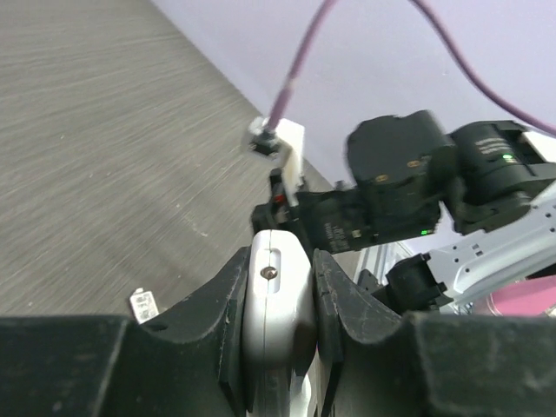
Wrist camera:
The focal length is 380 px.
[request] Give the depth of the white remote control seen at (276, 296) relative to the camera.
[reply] 10.3 cm
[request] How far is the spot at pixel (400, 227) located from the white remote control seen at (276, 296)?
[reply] 22.2 cm
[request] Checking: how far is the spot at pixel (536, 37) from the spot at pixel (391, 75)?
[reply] 24.1 cm
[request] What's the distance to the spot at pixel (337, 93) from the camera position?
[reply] 74.9 cm
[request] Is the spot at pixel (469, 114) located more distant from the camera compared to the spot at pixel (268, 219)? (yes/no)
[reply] yes
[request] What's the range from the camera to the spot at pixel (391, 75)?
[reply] 70.7 cm
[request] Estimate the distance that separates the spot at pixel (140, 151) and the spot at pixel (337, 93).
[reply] 41.8 cm
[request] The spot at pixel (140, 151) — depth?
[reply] 50.7 cm
